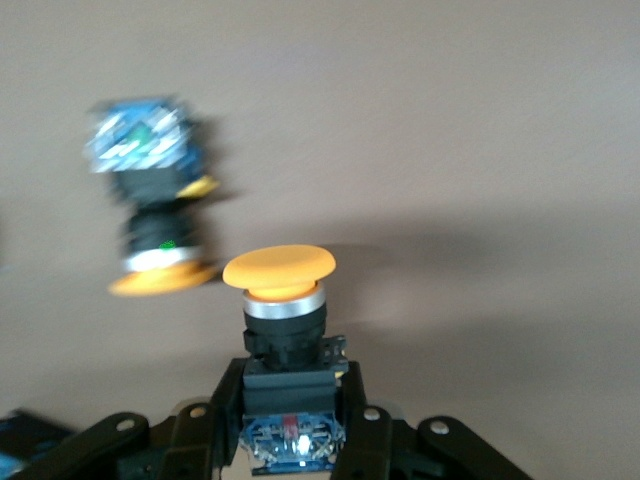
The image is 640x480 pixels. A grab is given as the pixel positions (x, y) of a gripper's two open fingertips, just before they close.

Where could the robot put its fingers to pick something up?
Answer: [[112, 205], [243, 190]]

